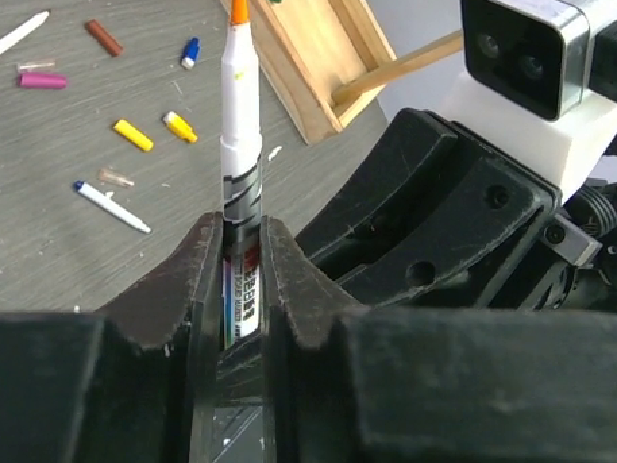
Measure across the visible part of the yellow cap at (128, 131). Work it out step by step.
Physical size ≈ 4.2 cm
Opposite edges: (116, 122), (150, 148)
Size in pixels = √((150 - 116)² + (148 - 122)²) = 43 px
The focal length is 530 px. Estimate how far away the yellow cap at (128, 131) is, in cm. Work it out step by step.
Depth = focal length × physical size / size in pixels = 530 × 4.2 / 43 = 51.8 cm
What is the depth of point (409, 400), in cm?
3.2
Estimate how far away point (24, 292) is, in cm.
41.8
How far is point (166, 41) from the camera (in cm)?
58.9
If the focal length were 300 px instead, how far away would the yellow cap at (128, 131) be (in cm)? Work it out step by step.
Depth = focal length × physical size / size in pixels = 300 × 4.2 / 43 = 29.3 cm
